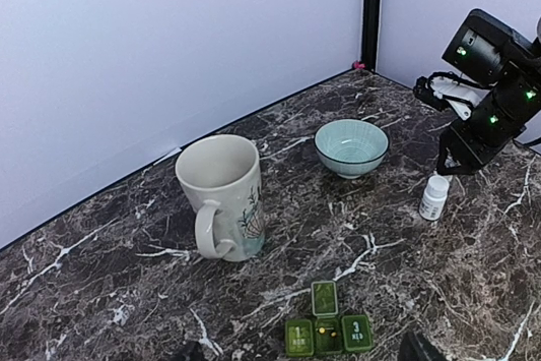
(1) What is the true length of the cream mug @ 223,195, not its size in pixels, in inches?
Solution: Approx. 6.1 in
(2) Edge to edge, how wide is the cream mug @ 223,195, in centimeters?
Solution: Approx. 7.8 cm
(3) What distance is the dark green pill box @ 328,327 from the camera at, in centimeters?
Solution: Approx. 33.8 cm
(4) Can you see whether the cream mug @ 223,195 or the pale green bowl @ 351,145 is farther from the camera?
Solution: The pale green bowl
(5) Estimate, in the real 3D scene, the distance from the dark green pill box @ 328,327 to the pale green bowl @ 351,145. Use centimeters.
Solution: Approx. 30.1 cm
